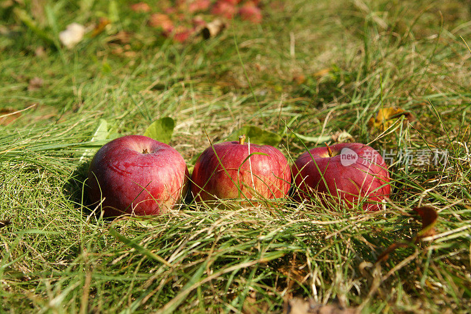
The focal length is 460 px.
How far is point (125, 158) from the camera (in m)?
0.36
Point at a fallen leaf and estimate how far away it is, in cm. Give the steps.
Location: (388, 118)
Endpoints: (368, 122), (410, 112)
Size in pixels = √((410 − 368)² + (122 − 112)²) = 43 px
True size ≈ 4.2 cm
Distance = focal length × true size ÷ size in pixels = 460 × 4.2 ÷ 43 = 44.9 cm
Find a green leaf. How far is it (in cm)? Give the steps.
Location: (256, 135)
Endpoints: (231, 134), (281, 139)
Size in pixels = √((281 − 231)² + (139 − 134)²) = 50 px
True size ≈ 4.5 cm
Distance = focal length × true size ÷ size in pixels = 460 × 4.5 ÷ 50 = 41.4 cm
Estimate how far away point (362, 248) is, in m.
0.31
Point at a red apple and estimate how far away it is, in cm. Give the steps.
Location: (137, 176)
Endpoints: (89, 178), (188, 175)
Size in pixels = √((188 − 89)² + (178 − 175)²) = 99 px
True size ≈ 7.7 cm
Distance = focal length × true size ÷ size in pixels = 460 × 7.7 ÷ 99 = 35.8 cm
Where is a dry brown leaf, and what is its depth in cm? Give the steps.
Location: (423, 232)
Endpoints: (377, 263), (436, 211)
Size in pixels = √((436 − 377)² + (263 − 211)²) = 79 px
True size ≈ 4.9 cm
Distance = focal length × true size ÷ size in pixels = 460 × 4.9 ÷ 79 = 28.5 cm
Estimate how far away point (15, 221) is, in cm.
34.6
